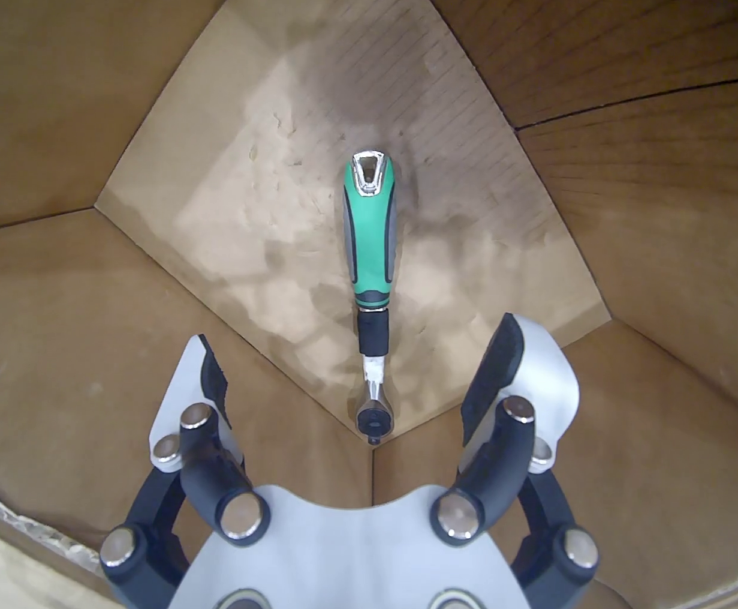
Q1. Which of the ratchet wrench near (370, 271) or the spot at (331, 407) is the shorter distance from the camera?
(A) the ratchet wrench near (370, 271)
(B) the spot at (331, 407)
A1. (A)

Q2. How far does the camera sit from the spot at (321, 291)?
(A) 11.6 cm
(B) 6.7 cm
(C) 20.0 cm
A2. (C)

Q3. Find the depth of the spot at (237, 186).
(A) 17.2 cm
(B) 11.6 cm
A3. (A)

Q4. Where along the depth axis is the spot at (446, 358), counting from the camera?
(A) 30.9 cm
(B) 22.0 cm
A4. (B)

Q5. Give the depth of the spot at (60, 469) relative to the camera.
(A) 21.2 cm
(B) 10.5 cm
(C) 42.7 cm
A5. (B)

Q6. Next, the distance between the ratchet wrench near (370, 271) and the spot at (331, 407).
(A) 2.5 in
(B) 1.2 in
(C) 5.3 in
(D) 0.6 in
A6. (C)

